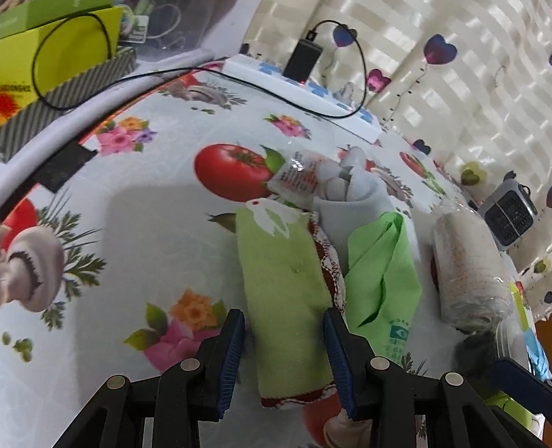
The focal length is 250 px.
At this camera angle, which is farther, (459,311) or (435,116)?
(435,116)

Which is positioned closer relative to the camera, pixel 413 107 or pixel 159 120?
pixel 159 120

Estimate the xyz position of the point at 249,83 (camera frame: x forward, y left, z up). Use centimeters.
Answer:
(32.5, 3.9, 20.4)

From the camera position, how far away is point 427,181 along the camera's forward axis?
385 mm

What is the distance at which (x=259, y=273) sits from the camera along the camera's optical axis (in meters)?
0.117

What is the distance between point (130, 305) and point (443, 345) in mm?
238

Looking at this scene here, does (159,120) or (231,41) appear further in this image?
(231,41)

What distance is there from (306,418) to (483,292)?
169 mm

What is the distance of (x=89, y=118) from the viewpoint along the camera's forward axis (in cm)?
18.3

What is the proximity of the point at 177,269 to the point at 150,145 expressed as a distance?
11.3 cm

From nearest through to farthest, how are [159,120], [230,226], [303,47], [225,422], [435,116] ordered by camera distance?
1. [225,422]
2. [230,226]
3. [159,120]
4. [303,47]
5. [435,116]

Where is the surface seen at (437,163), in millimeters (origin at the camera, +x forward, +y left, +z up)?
(490, -367, 148)

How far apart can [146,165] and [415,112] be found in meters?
0.483

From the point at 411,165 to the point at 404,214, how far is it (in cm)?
18.4

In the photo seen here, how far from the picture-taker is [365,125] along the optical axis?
34.6 centimetres

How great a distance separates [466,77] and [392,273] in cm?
44.7

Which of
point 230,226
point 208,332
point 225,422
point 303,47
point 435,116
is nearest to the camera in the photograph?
point 225,422

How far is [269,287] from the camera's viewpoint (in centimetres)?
11.3

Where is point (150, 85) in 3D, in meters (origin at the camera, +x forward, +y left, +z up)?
(0.257, 0.156, 0.177)

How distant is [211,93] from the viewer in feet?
0.893

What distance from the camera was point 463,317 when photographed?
16.8 cm

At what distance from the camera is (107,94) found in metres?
0.211

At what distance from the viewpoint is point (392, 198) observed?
27.5cm
